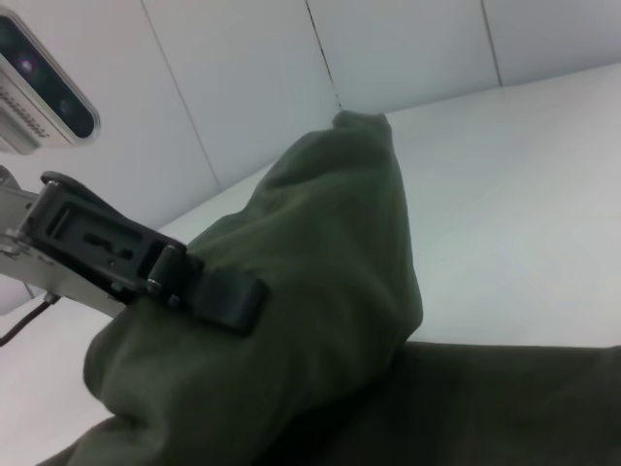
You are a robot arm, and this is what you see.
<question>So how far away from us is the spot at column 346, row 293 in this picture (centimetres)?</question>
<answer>28.5cm from the camera.</answer>
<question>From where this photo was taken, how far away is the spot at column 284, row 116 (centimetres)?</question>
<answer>About 125.5cm from the camera.</answer>
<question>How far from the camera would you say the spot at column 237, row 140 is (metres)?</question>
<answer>Roughly 1.163m from the viewpoint.</answer>
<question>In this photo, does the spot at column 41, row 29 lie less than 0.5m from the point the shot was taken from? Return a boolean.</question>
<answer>false</answer>
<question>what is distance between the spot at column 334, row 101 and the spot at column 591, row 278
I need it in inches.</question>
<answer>I get 40.4in.</answer>
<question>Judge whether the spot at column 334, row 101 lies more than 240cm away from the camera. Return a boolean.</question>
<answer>false</answer>
